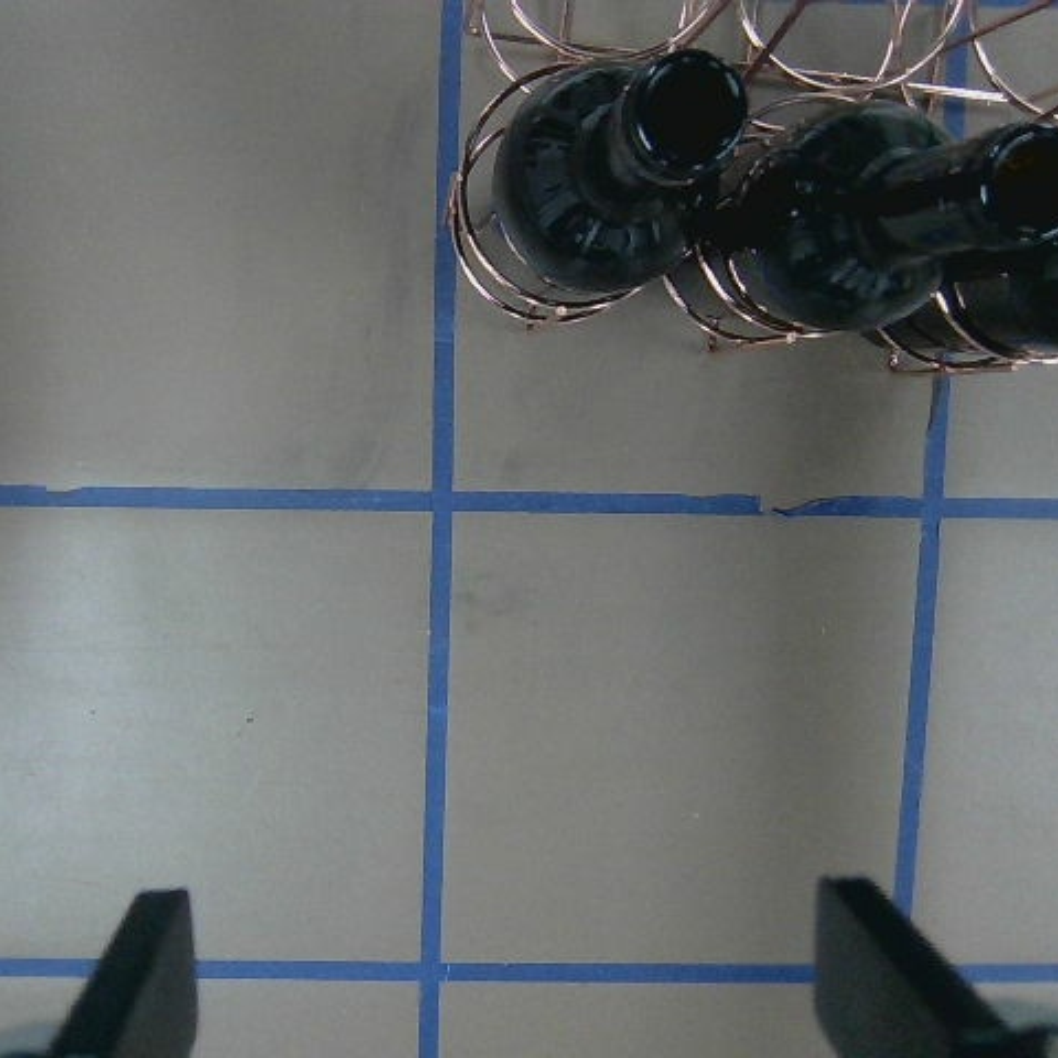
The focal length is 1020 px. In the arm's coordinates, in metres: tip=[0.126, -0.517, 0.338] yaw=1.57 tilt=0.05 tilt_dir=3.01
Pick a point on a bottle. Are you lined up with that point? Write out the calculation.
Bottle: pixel (673, 115)
Going straight down, the gripper lands at: (444, 617)
Gap right in the picture ≈ 0.047 m
Gap up in the picture ≈ 0.149 m
Picture right, in the arm's axes = (cos(yaw), sin(yaw)) = (cos(1.57), sin(1.57)) = (0.001, 1.000)
Picture up, in the arm's axes = (-sin(yaw), cos(yaw)) = (-1.000, 0.001)
Move = gap right × picture right + gap up × picture up = 0.047 × (0.001, 1.000) + 0.149 × (-1.000, 0.001) = (-0.149, 0.047) m
New position = tip + move = (0.126, -0.517) + (-0.149, 0.047) = (-0.023, -0.470) m
Length of the move = √((-0.149)² + 0.047²) = 0.156 m
Lined up (within 0.02 m)? 0.156 ≥ 0.02, so no
